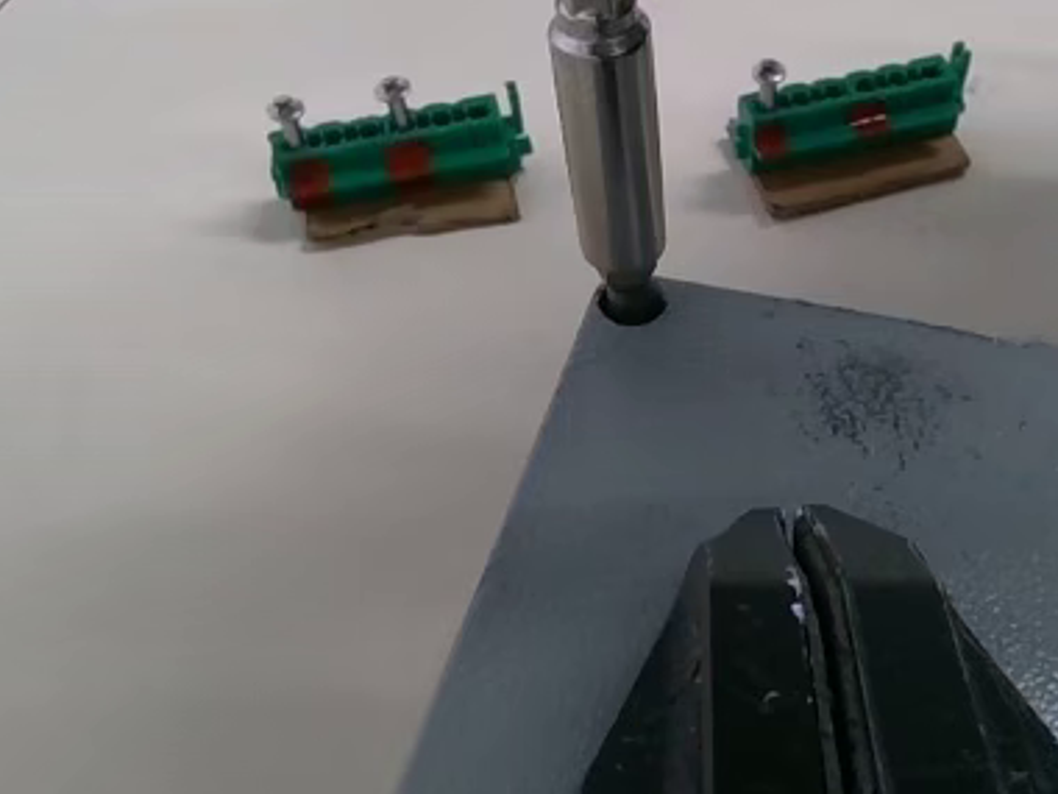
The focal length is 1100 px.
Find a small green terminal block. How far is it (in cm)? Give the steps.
Position in the image: (892, 104)
Edge pixels: (731, 120), (961, 97)
Span in the image = √((961 − 731)² + (120 − 97)²) = 231 px
Physical span ≈ 4.5 cm
Depth = focal length × physical span / span in the image = 1100 × 4.5 / 231 = 21.4 cm
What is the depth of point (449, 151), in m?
0.205
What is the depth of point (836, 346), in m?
0.119
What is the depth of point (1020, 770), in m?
0.069
